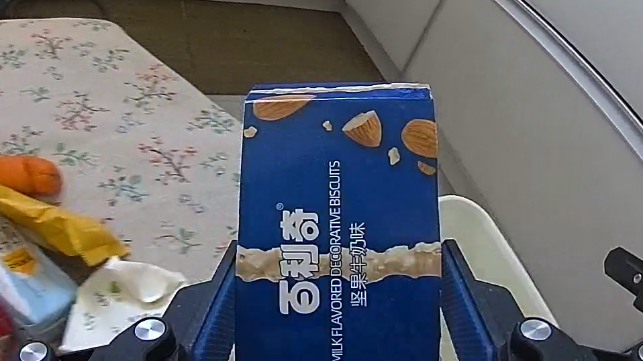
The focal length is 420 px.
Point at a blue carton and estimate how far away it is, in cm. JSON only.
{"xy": [336, 338], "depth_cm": 9.5}
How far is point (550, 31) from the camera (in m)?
0.588
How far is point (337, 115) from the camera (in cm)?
11.3
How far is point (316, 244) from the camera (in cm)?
10.2
